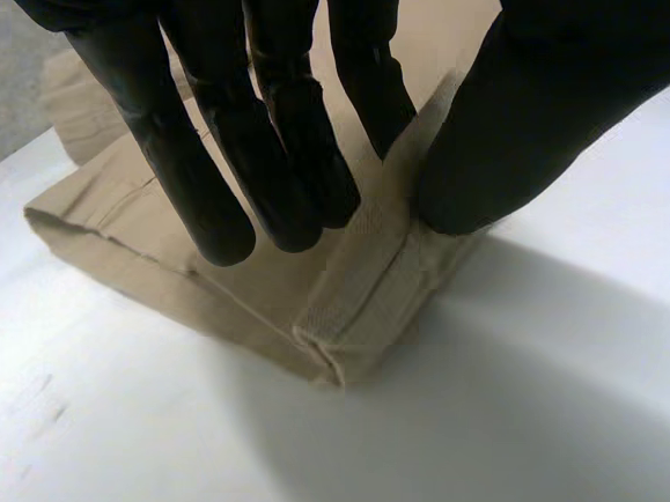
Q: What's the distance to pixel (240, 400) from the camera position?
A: 27.3 cm.
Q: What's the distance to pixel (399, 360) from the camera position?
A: 26.7 cm.
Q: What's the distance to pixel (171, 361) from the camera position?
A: 30.3 cm.
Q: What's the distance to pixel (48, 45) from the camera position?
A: 60.2 cm.
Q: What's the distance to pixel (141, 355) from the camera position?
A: 31.2 cm.
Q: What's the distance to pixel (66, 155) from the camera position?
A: 54.6 cm.
